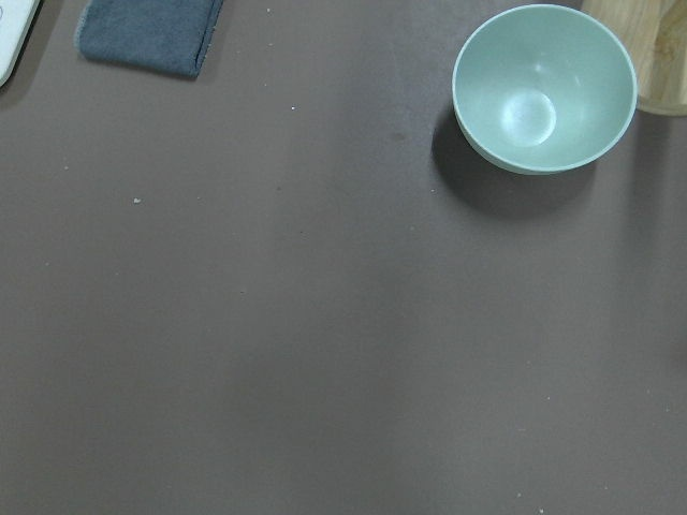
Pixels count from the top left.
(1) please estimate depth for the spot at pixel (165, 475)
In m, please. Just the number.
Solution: 0.396
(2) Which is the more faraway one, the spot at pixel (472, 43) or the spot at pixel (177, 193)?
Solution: spot at pixel (177, 193)
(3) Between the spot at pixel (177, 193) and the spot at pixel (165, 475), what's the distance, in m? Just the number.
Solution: 0.234
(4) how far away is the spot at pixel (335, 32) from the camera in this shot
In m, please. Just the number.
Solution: 0.450
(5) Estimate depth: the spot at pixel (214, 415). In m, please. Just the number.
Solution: 0.401
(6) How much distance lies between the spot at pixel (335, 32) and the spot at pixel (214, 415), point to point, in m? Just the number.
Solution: 0.349
